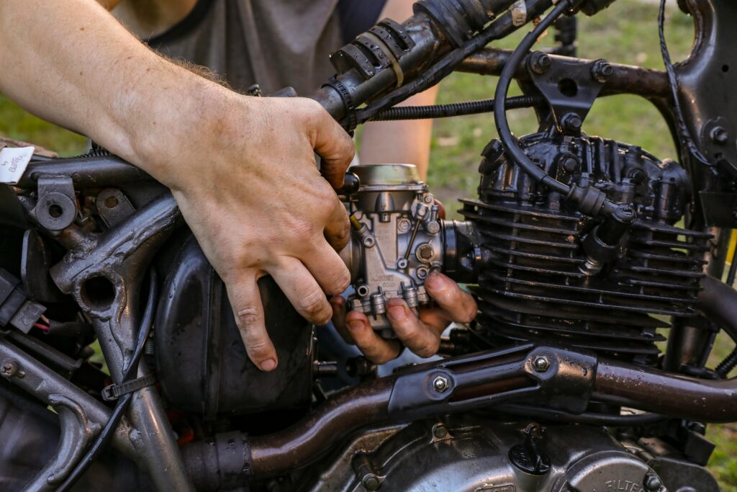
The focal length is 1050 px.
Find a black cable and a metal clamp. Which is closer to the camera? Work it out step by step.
Black cable: pixel (583, 417), depth ~ 81.1 cm
Metal clamp: pixel (127, 387), depth ~ 71.7 cm
Depths: 71.7 < 81.1
Closer to the camera: metal clamp
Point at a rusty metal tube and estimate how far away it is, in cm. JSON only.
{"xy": [612, 86], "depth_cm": 86.1}
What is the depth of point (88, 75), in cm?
69.2
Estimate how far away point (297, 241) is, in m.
0.704
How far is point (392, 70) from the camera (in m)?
0.766
